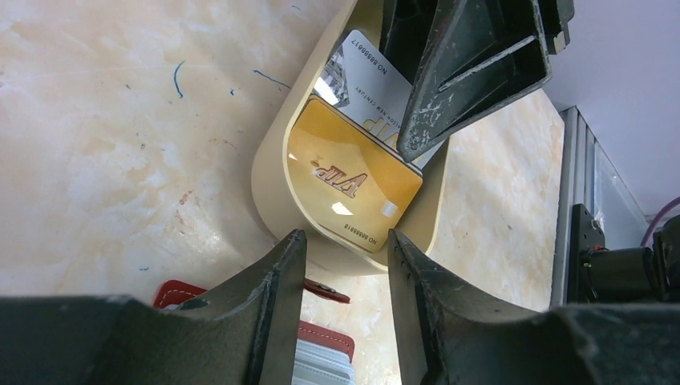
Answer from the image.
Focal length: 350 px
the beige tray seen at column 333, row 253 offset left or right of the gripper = 0.5 centimeters to the left
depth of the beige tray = 15.9 centimeters
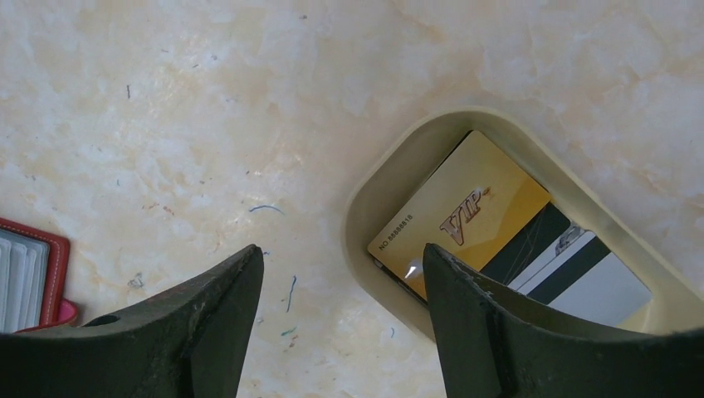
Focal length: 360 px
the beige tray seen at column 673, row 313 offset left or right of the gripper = 18.2 centimeters to the right
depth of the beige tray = 19.7 centimeters
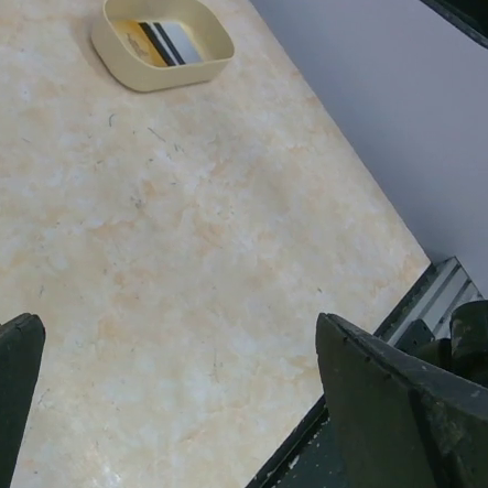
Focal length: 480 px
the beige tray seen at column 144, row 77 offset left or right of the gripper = 3.6 centimeters to the left
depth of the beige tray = 51.2 centimeters
